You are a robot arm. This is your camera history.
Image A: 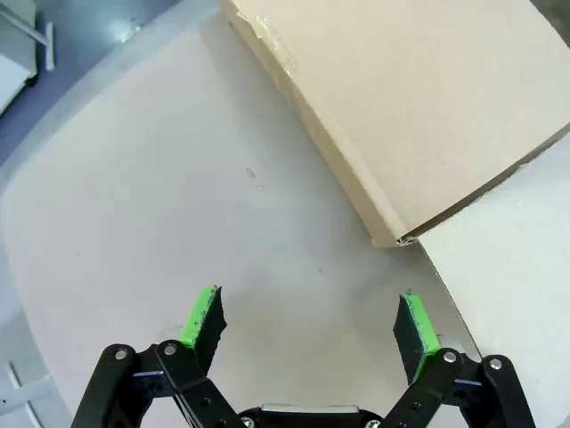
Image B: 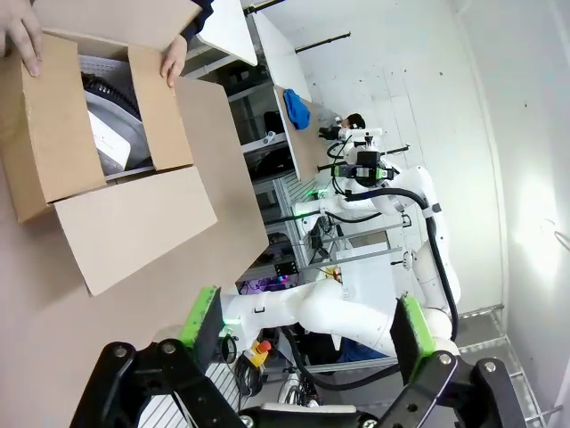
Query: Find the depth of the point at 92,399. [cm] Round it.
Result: Around 7 cm
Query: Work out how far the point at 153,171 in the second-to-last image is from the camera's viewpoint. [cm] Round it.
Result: Around 26 cm
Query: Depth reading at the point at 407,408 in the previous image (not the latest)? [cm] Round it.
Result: Around 7 cm
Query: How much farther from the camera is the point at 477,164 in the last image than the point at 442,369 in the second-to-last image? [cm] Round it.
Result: 424 cm
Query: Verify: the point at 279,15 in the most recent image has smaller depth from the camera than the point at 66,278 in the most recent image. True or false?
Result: False
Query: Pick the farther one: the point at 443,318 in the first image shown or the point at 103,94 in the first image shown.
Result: The point at 103,94 in the first image shown
